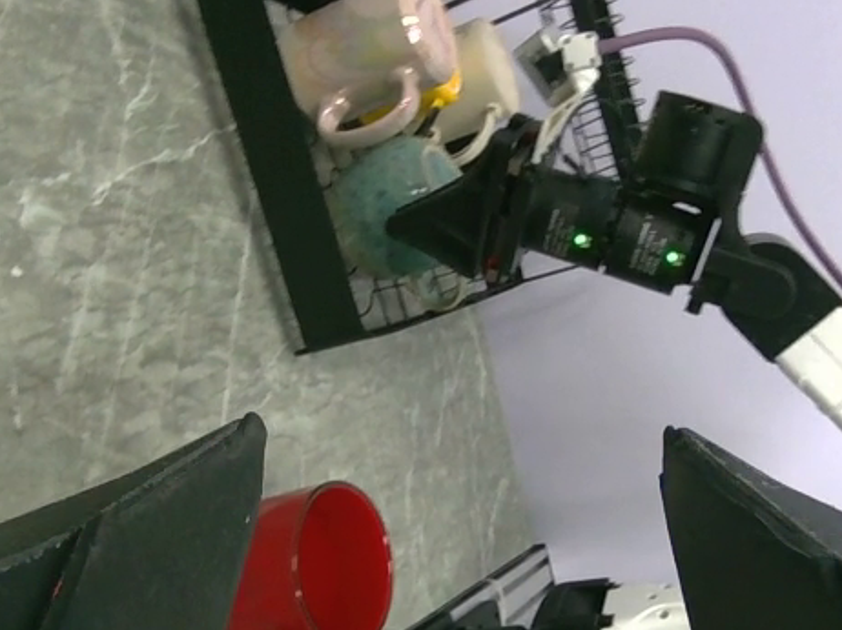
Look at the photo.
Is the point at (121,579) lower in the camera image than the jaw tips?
Yes.

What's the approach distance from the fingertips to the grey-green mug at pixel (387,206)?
Something like 12.4 inches.

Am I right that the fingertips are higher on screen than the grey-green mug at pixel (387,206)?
No.

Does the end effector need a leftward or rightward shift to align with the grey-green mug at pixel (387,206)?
Looks like left.

